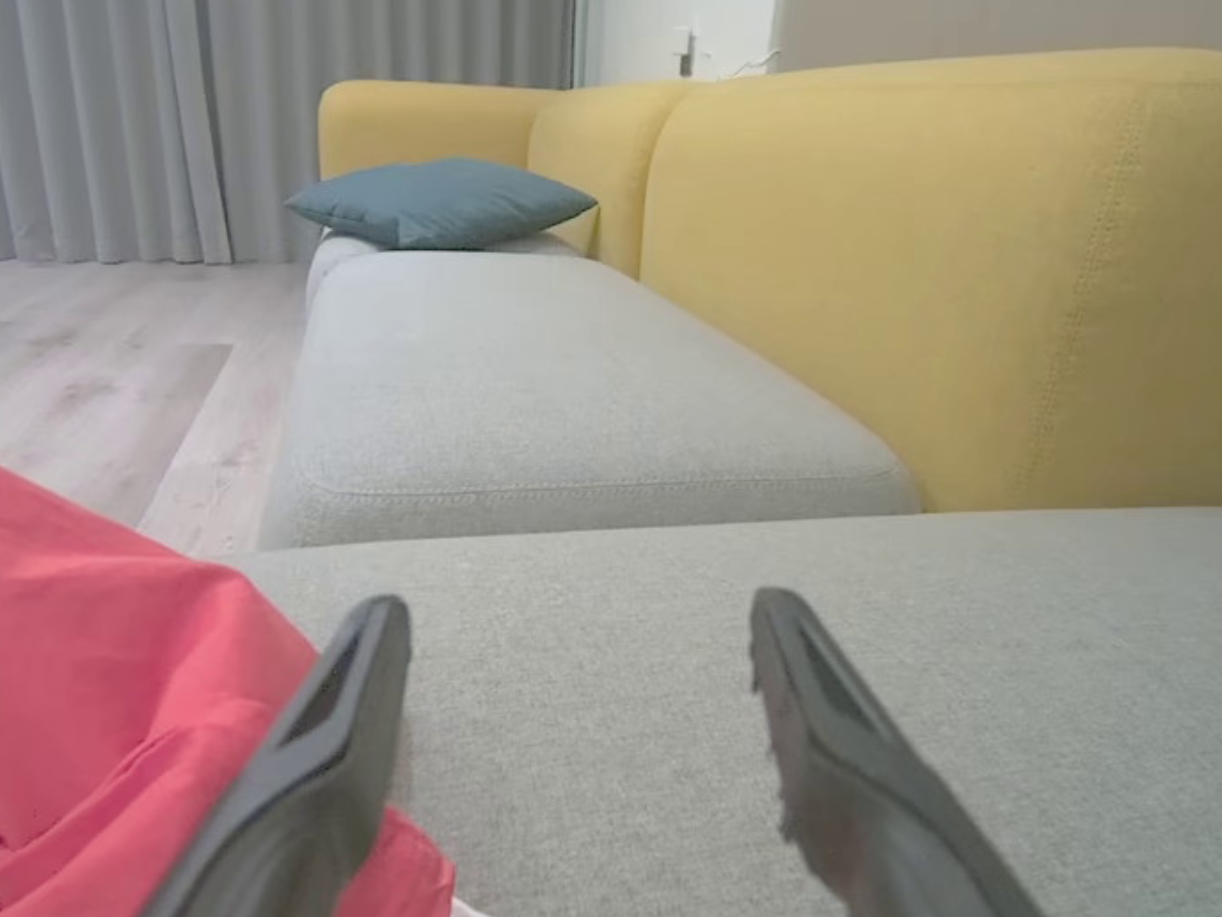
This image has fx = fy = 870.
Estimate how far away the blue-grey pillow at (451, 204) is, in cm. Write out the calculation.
Actual size ≈ 64.9 cm
Edge pixels: (286, 204), (594, 204)
Size in pixels = 594 − 286 = 308 px
Distance from the camera = focal length × actual size / size in pixels = 870 × 64.9 / 308 = 183.3 cm
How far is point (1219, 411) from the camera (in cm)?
70.5
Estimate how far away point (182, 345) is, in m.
2.28
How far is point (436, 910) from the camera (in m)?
0.21
